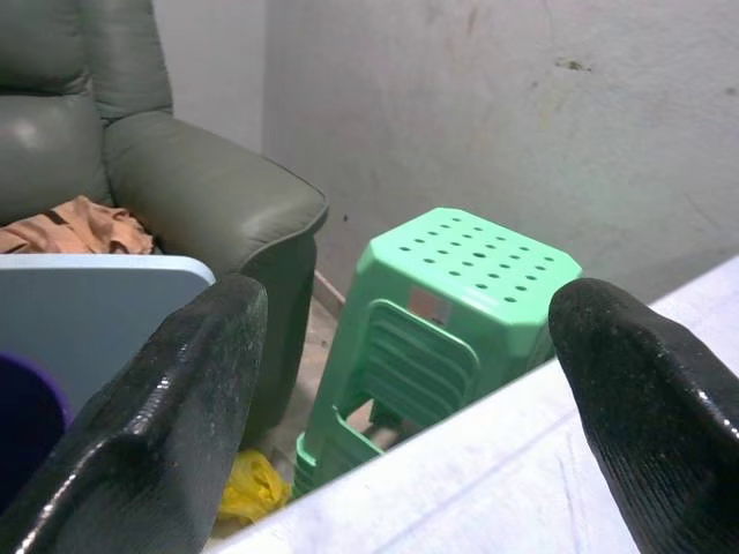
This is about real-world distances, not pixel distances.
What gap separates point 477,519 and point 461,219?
0.653 m

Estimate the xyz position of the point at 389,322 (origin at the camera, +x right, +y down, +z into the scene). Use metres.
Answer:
(0.029, 0.072, 0.653)

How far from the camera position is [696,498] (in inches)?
2.39

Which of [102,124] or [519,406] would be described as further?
[102,124]

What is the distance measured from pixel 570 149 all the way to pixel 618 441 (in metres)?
0.777

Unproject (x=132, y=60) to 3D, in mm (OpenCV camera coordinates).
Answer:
(-512, -454, 1008)

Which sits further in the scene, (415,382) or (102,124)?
(102,124)

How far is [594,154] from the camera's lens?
0.736 metres

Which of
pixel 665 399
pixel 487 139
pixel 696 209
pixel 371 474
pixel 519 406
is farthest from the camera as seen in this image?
pixel 487 139

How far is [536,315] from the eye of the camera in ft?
1.882

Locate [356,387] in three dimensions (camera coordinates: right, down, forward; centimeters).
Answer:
(-2.0, 18.5, 74.3)

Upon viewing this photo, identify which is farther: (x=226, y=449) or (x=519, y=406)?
(x=519, y=406)

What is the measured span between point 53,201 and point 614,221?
3.385 feet

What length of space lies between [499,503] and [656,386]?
0.125m

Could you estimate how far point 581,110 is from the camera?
0.735 metres

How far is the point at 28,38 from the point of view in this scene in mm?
869

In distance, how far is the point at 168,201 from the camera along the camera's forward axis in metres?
0.843

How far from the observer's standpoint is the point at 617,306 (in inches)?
3.22

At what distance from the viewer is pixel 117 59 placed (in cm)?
98.8

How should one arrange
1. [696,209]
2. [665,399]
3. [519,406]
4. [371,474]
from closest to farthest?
[665,399]
[371,474]
[519,406]
[696,209]

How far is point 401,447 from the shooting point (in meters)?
0.184

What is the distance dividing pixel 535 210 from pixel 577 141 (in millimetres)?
137

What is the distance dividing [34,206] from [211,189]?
1.255 ft
